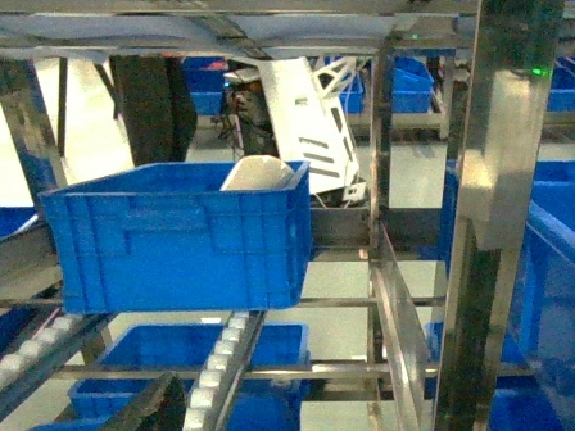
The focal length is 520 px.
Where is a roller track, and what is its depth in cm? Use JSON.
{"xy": [212, 384], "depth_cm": 54.8}
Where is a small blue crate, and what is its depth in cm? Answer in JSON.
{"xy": [173, 237], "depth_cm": 65.4}
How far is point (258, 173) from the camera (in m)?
0.948
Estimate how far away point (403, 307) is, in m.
0.642
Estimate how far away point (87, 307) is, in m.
0.683
